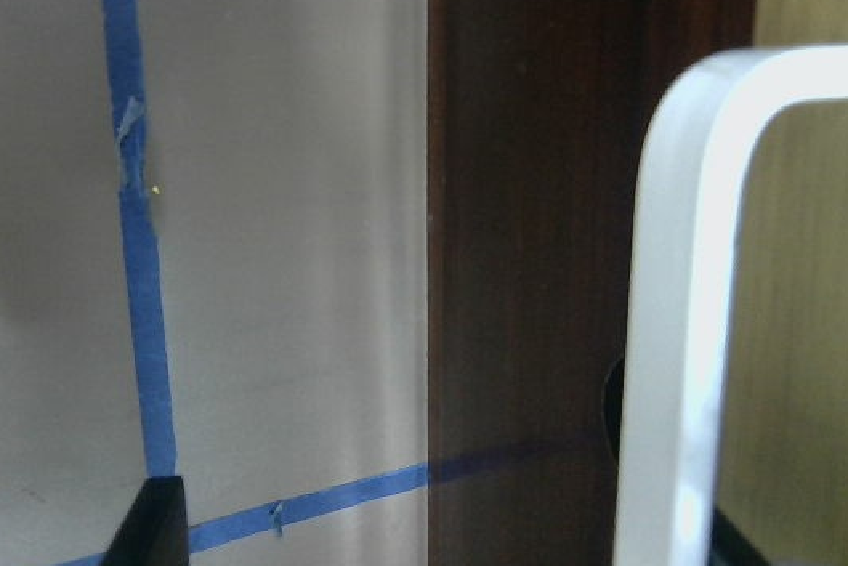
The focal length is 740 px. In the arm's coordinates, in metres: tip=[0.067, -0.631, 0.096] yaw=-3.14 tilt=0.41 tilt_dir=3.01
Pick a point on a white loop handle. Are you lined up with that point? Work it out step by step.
White loop handle: at (682, 318)
Going straight down, the gripper lands at: (267, 348)
Offset right in the picture ≈ 0.028 m
Offset up in the picture ≈ 0.046 m
Picture right, in the arm's axes = (cos(yaw), sin(yaw)) = (cos(-3.14), sin(-3.14)) = (-1.000, -0.002)
Picture up, in the arm's axes = (-sin(yaw), cos(yaw)) = (0.002, -1.000)
Move = offset right × picture right + offset up × picture up = 0.028 × (-1.000, -0.002) + 0.046 × (0.002, -1.000) = (-0.028, -0.046) m
Goal = tip + move = (0.067, -0.631) + (-0.028, -0.046) = (0.039, -0.677) m
Length of the move = √((-0.028)² + (-0.046)²) = 0.054 m
Lined up (within 0.02 m)? 0.054 ≥ 0.02, so no
